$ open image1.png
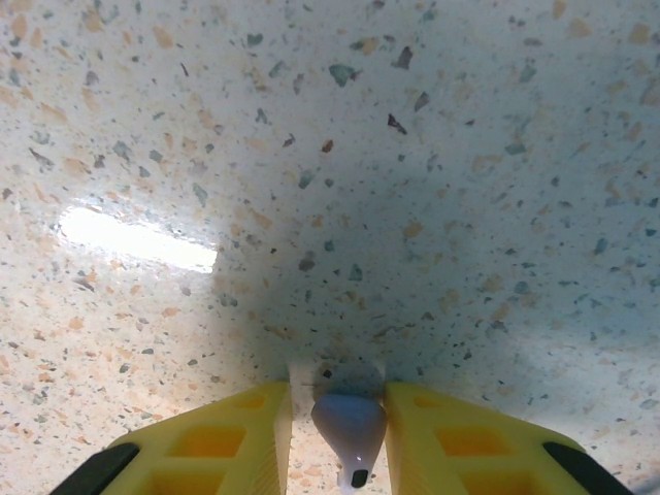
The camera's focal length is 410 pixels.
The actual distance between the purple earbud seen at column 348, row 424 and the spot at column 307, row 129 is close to 2.3 inches.
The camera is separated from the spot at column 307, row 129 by 2.7 inches.
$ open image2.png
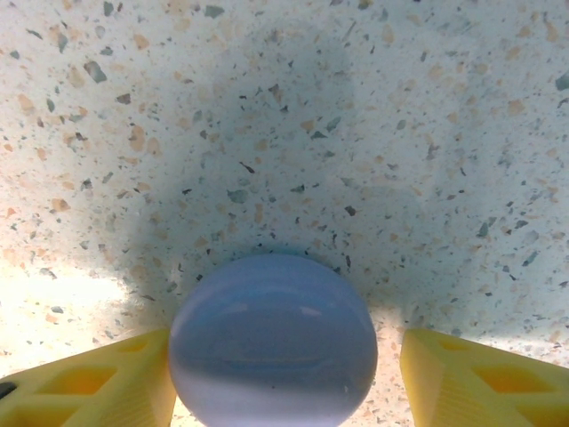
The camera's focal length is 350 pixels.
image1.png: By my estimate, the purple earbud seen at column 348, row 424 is 3.3 inches from the camera.
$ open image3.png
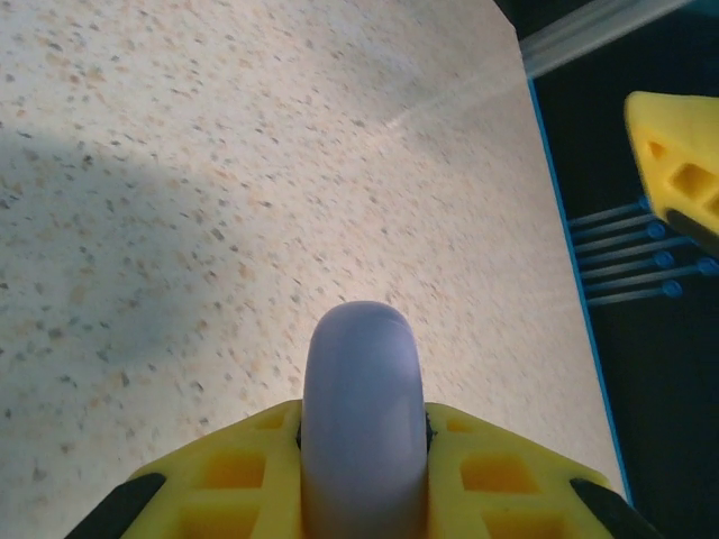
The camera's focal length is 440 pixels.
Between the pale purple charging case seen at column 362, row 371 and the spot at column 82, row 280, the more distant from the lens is the spot at column 82, row 280.
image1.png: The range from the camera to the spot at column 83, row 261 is 3.1 inches.
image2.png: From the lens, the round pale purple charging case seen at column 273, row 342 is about 2.9 inches away.
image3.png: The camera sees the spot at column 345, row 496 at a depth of 2.6 inches.
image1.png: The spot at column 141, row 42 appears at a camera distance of 2.5 inches.
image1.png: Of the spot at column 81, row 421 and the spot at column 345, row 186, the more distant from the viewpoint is the spot at column 81, row 421.
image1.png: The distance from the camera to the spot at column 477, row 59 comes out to 2.5 inches.
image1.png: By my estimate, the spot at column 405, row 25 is 2.4 inches from the camera.
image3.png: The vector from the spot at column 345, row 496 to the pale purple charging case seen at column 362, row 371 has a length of 0.7 inches.
